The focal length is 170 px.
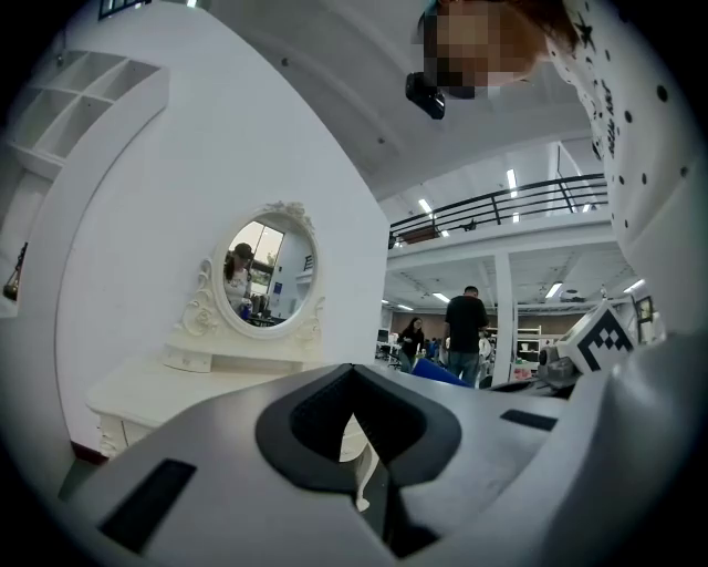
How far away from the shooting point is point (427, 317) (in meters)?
5.806

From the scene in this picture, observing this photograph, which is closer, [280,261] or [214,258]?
[214,258]

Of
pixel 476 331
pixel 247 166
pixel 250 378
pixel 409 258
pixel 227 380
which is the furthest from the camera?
pixel 409 258

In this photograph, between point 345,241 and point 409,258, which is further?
point 409,258

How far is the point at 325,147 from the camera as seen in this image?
1.043 m

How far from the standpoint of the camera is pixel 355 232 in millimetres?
1189

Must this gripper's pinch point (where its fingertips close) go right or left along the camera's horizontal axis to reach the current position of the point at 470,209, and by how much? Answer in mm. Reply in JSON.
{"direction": "right", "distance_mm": 2385}

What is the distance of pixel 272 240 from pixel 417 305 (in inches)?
224.01

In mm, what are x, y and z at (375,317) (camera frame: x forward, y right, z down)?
(1307, 178, 265)

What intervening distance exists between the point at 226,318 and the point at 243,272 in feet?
0.717

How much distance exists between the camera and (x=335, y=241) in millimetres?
1042

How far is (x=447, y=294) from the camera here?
5068 mm

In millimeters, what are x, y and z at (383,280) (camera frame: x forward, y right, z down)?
(1421, 259, -28)

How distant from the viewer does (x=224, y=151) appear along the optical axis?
1.921 ft

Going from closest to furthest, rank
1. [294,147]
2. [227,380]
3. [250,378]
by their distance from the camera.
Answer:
[227,380], [250,378], [294,147]

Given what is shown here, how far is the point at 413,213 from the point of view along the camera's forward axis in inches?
204.87

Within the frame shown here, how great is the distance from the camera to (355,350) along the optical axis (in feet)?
3.630

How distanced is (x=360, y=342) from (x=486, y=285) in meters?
4.319

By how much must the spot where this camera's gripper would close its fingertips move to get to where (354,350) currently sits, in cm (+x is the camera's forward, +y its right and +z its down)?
(99.1, 0.2, 40.3)

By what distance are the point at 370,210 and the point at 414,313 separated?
5.385 m

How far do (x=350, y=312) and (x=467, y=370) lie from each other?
1.671 meters

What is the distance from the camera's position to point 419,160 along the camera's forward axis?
359.1cm

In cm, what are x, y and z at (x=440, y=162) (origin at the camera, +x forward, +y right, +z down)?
(340.8, 221.9, -308.6)

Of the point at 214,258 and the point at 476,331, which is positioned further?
the point at 476,331

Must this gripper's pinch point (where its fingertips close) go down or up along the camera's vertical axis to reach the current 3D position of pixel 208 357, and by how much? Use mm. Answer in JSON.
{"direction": "down", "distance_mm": 204}

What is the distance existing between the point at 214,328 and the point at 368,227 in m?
1.213

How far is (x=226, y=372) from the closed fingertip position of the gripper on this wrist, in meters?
0.707
